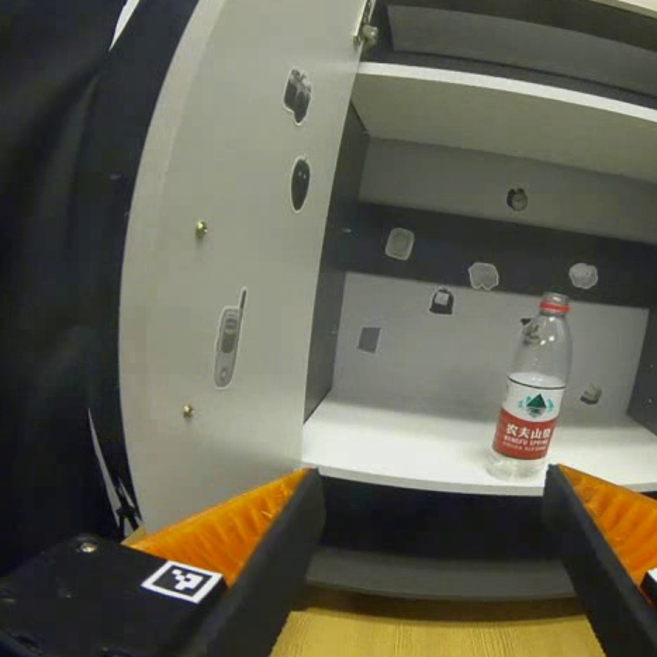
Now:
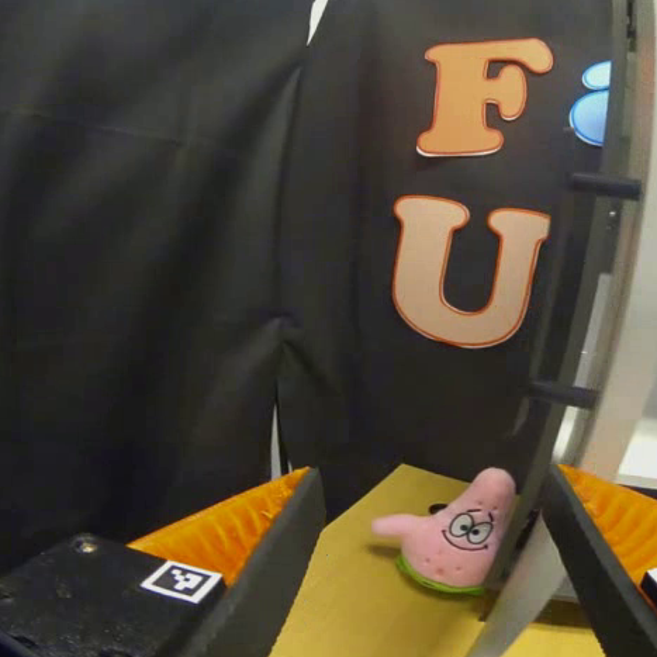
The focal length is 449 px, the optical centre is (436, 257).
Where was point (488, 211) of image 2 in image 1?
hidden
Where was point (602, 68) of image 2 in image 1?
hidden
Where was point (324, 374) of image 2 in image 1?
hidden
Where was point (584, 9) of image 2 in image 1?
hidden
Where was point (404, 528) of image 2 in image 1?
hidden
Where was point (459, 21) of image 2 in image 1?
hidden
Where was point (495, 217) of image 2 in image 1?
hidden
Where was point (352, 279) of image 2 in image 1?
hidden
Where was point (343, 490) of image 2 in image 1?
hidden
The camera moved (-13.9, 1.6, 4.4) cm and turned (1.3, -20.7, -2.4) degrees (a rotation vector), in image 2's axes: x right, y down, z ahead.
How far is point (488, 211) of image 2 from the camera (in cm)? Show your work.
In image 1: hidden, so can't triangulate
Depth ≈ 86.8 cm
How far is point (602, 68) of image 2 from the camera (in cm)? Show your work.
In image 1: hidden, so can't triangulate
Depth ≈ 81.3 cm
